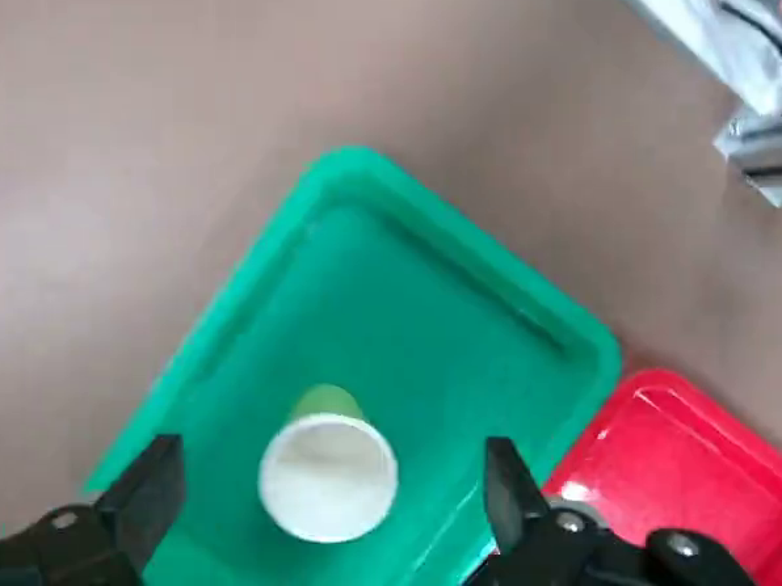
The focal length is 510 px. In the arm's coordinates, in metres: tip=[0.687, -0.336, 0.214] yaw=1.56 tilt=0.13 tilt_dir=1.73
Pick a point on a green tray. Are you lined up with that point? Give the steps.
Green tray: at (369, 290)
Spot straight below the gripper: (319, 319)
Error right in the image ≈ 0.035 m
Error up in the image ≈ 0.020 m
Image right, in the arm's axes = (cos(yaw), sin(yaw)) = (cos(1.56), sin(1.56)) = (0.011, 1.000)
Image up, in the arm's axes = (-sin(yaw), cos(yaw)) = (-1.000, 0.011)
Move = error right × image right + error up × image up = 0.035 × (0.011, 1.000) + 0.020 × (-1.000, 0.011) = (-0.020, 0.035) m
Goal = tip + move = (0.687, -0.336) + (-0.020, 0.035) = (0.667, -0.301) m
Length of the move = √((-0.020)² + 0.035²) = 0.040 m
Lined up (within 0.02 m)? 0.040 ≥ 0.02, so no
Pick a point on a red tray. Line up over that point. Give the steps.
Red tray: at (664, 458)
Spot straight below the gripper: (319, 319)
Error right in the image ≈ 0.268 m
Error up in the image ≈ -0.115 m
Image right, in the arm's axes = (cos(yaw), sin(yaw)) = (cos(1.56), sin(1.56)) = (0.011, 1.000)
Image up, in the arm's axes = (-sin(yaw), cos(yaw)) = (-1.000, 0.011)
Move = error right × image right + error up × image up = 0.268 × (0.011, 1.000) + (-0.115) × (-1.000, 0.011) = (0.118, 0.267) m
Goal = tip + move = (0.687, -0.336) + (0.118, 0.267) = (0.805, -0.069) m
Length of the move = √(0.118² + 0.267²) = 0.292 m
Lined up already (within 0.02 m)? 0.292 ≥ 0.02, so no
